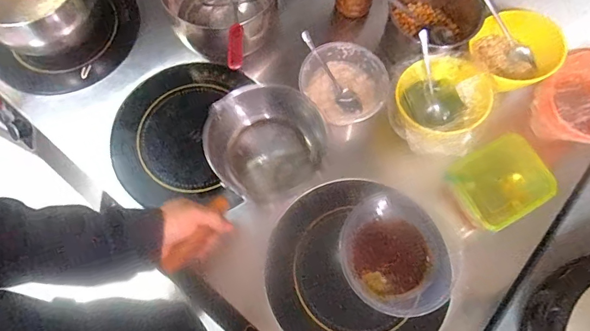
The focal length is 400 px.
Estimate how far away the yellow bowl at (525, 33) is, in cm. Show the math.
Edges: (492, 76), (562, 31)
Actual size across the view ≈ 13.9 cm
Size in pixels = √((562 − 492)² + (76 − 31)²) = 83 px
Depth = focal length × actual size ÷ size in pixels = 400 × 13.9 ÷ 83 = 67.0 cm
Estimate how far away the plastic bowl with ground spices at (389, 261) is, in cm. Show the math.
Edges: (395, 190), (395, 316)
Actual size across the view ≈ 19.9 cm
Size in pixels = 316 − 190 = 126 px
Depth = focal length × actual size ÷ size in pixels = 400 × 19.9 ÷ 126 = 63.2 cm
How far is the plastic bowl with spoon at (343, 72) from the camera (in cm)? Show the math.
Edges: (343, 41), (343, 126)
Actual size across the view ≈ 14.6 cm
Size in pixels = 126 − 41 = 85 px
Depth = focal length × actual size ÷ size in pixels = 400 × 14.6 ÷ 85 = 68.7 cm
